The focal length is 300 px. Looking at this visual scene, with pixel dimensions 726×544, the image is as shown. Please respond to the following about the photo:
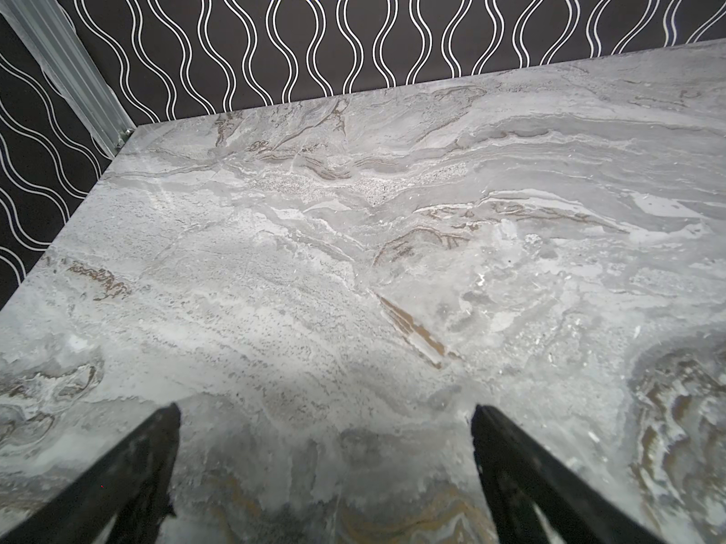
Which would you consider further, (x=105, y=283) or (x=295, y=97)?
(x=295, y=97)

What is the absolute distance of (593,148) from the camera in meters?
0.262

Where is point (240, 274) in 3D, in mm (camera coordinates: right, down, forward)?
(-86, 1, 204)

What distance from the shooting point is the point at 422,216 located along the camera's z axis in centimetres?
22.8

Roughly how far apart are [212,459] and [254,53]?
1.302 ft

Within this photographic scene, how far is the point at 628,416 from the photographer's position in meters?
0.150

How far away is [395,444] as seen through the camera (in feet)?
0.475

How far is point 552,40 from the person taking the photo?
380 millimetres

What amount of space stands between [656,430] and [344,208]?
19.7 centimetres

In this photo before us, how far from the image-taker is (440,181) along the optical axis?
0.818ft

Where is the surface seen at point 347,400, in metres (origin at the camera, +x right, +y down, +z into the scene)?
(-0.009, 0.059, 0.156)

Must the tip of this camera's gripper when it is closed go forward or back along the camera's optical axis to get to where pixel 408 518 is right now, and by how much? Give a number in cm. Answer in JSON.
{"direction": "forward", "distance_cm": 3.4}

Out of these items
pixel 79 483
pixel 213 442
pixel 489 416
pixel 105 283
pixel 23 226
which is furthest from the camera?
pixel 23 226

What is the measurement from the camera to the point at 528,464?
0.259 feet

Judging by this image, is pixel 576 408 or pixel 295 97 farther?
pixel 295 97

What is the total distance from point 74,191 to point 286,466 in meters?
0.404

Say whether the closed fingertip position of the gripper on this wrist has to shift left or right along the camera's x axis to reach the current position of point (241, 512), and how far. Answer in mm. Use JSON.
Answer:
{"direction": "left", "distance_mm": 41}

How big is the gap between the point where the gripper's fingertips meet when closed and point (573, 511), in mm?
60

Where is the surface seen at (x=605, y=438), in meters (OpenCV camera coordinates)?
(0.101, 0.065, 0.146)

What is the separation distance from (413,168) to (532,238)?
0.343 feet

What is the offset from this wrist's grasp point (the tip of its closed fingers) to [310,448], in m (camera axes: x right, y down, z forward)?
(-0.013, 0.031, 0.048)

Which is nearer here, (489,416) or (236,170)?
(489,416)

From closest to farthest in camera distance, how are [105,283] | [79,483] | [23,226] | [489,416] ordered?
1. [79,483]
2. [489,416]
3. [105,283]
4. [23,226]

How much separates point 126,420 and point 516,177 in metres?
0.297

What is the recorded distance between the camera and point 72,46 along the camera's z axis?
0.302m

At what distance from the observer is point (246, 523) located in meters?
0.128

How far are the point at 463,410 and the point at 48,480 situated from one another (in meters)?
0.203
